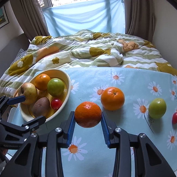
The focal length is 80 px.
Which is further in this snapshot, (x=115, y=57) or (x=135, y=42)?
(x=135, y=42)

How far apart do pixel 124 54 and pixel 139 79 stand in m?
0.508

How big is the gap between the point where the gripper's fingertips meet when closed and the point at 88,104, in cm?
2.9

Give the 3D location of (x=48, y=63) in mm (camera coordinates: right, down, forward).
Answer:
(-342, -218, 639)

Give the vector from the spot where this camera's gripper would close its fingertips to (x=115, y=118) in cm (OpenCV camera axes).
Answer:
(6.8, 3.1, 6.1)

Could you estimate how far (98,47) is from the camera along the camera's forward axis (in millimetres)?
750

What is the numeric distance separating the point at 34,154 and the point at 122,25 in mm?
1603

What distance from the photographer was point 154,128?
149mm

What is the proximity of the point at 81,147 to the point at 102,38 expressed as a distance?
3.354 feet

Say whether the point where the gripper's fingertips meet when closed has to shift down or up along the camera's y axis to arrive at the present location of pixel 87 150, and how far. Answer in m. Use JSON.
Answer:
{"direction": "down", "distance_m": 0.098}

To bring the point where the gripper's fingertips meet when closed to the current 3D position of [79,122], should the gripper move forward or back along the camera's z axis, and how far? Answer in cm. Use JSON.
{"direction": "back", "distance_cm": 2.3}

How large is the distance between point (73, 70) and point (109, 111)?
20.0cm

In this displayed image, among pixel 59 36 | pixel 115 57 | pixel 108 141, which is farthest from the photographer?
pixel 59 36

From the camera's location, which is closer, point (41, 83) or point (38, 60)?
point (41, 83)

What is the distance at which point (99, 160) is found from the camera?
13.5 cm

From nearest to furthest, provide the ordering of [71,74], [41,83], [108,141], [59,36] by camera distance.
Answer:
1. [108,141]
2. [41,83]
3. [71,74]
4. [59,36]

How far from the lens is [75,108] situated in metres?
0.221

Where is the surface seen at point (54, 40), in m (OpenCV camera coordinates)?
(-0.360, -0.516, 0.723)

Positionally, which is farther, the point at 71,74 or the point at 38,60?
the point at 38,60

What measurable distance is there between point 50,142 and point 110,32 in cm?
154.5

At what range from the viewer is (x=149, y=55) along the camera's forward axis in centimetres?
59.0

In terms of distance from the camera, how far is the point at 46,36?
2.600 feet

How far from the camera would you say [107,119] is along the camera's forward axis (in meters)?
0.095

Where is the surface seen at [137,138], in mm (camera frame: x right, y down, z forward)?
(51, 51, 64)

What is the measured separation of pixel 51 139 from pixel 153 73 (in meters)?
0.370

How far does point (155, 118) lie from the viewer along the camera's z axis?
0.151 metres

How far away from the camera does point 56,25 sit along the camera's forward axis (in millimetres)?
1081
